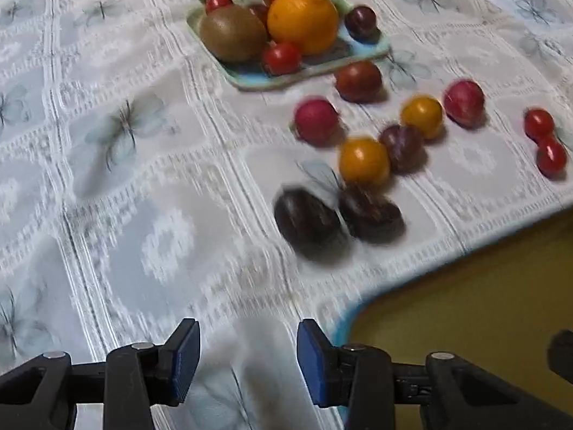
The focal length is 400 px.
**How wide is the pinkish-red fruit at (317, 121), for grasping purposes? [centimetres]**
3.6 centimetres or so.

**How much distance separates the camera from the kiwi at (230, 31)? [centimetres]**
Close to 32.4 centimetres.

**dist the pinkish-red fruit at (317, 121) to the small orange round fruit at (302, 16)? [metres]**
Estimated: 0.113 metres.

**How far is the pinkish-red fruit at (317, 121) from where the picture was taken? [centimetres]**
Roughly 29.4 centimetres.

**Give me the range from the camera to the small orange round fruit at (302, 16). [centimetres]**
Somewhere near 32.3 centimetres.

